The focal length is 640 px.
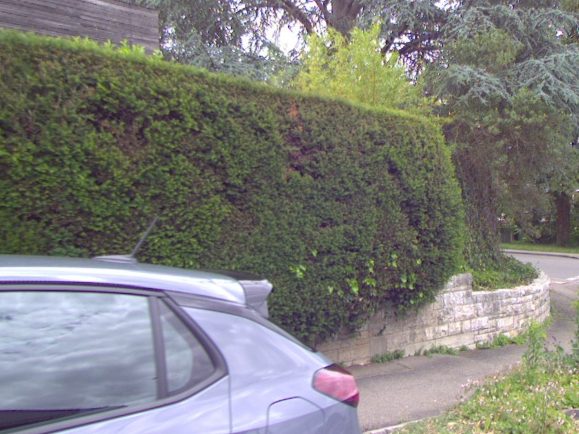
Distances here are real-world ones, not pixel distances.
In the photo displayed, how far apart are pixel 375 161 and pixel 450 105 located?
4.38 m

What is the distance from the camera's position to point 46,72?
4.81m

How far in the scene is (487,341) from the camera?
8581mm

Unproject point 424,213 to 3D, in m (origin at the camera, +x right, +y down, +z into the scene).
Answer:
(1.58, -0.04, 7.37)

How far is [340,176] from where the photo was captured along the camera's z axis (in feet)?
20.9

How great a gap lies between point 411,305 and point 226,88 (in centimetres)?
344

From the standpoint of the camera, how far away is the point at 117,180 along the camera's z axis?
5.06 metres

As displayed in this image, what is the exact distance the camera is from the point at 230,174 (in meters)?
5.65

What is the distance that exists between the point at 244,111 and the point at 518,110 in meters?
5.64

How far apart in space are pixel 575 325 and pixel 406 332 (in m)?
2.02

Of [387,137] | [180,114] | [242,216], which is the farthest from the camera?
[387,137]

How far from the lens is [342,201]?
21.2 feet

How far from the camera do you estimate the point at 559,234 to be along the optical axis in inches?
1690

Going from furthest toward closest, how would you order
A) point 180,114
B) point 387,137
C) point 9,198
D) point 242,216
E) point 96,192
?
point 387,137, point 242,216, point 180,114, point 96,192, point 9,198

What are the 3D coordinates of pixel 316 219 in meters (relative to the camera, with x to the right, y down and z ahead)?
(0.27, 0.02, 6.23)

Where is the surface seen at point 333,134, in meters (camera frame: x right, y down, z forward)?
(0.44, -0.78, 6.36)

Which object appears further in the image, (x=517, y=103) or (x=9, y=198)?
(x=517, y=103)

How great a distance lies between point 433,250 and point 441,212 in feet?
1.48

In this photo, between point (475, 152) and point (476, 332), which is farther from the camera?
point (475, 152)

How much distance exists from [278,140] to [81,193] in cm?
187

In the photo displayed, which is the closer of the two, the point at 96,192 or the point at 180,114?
the point at 96,192

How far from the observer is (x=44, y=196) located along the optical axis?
479 cm

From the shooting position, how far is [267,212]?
5.89 m
